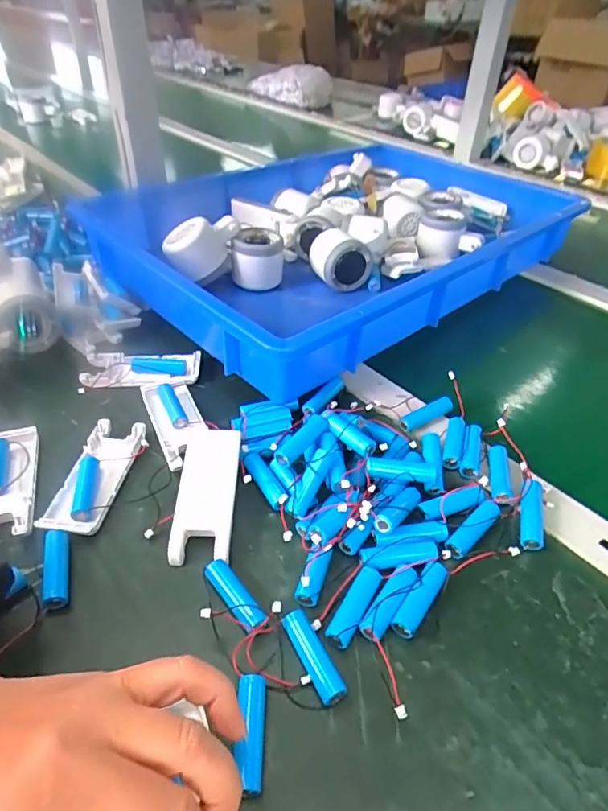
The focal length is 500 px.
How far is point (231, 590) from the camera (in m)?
0.294
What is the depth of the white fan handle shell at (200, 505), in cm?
35.7
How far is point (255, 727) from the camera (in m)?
0.244
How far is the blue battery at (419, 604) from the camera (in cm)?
30.5
